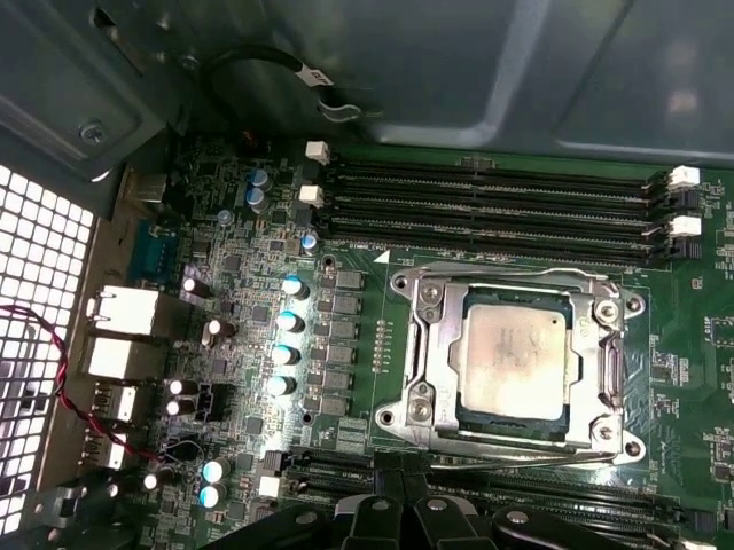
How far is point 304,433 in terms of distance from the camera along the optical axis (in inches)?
7.23

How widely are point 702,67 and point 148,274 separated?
0.710 ft

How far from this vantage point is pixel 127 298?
6.71 inches

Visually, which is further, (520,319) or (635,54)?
(520,319)

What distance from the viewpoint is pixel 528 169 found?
0.649 feet

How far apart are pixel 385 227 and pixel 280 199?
50 millimetres

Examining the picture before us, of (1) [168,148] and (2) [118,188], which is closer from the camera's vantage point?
(2) [118,188]

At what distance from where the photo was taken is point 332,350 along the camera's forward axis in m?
0.184

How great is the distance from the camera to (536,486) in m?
0.169

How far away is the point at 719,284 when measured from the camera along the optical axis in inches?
7.15

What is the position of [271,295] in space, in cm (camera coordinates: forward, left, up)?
(19.6, 4.1, -0.6)

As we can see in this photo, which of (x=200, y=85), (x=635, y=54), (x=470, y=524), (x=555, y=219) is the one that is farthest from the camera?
(x=555, y=219)

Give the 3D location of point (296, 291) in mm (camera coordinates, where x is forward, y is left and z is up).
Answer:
(188, 29, -4)

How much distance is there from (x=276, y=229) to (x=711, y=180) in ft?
0.618

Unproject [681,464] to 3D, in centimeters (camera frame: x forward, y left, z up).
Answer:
(16.9, -11.9, -6.9)

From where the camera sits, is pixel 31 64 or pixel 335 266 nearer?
pixel 31 64

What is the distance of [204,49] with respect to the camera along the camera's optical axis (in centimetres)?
15.8

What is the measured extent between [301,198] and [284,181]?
2.7 cm

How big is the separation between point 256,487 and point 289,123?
0.155 meters

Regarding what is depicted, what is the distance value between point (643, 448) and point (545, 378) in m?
0.045

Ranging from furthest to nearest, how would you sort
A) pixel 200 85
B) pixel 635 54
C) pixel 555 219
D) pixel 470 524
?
pixel 555 219, pixel 200 85, pixel 635 54, pixel 470 524

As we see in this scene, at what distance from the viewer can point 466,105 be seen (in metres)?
0.180

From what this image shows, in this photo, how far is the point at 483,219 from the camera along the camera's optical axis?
0.193 meters
